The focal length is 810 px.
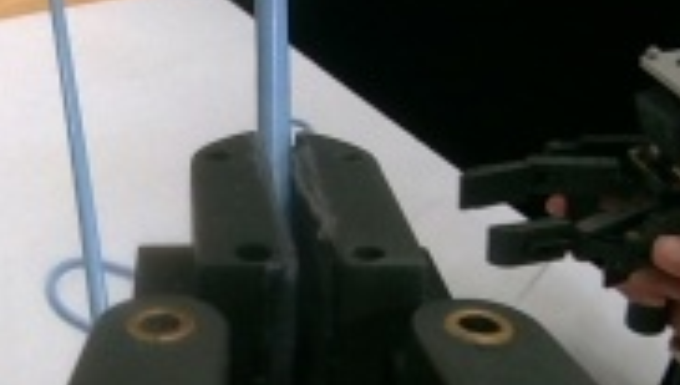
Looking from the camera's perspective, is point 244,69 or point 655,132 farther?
point 244,69

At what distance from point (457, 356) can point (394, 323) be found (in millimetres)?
14

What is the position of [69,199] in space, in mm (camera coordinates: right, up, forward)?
(-153, -4, 446)

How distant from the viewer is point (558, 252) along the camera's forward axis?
0.43 metres

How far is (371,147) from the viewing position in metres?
0.66

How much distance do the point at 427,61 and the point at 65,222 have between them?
0.95 m

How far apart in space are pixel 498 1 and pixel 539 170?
31.85 inches

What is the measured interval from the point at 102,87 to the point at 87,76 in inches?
0.56

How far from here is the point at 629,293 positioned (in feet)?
1.58

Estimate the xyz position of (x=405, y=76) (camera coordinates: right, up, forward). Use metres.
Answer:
(0.097, 0.179, 1.332)

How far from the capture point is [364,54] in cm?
134.9

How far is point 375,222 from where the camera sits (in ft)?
0.32

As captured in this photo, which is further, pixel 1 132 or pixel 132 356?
pixel 1 132

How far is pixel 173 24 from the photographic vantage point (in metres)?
0.67

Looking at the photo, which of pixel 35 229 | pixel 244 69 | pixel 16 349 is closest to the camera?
pixel 16 349

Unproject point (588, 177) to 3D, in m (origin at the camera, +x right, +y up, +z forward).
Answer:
(0.137, 0.007, 0.481)

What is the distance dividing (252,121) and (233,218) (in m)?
0.51

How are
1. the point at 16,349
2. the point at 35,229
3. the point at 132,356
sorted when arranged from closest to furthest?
1. the point at 132,356
2. the point at 16,349
3. the point at 35,229

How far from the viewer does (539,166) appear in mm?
489

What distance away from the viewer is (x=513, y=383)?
0.239 ft

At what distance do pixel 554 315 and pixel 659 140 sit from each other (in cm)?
16.1

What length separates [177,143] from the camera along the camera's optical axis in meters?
0.54

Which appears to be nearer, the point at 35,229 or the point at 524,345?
the point at 524,345
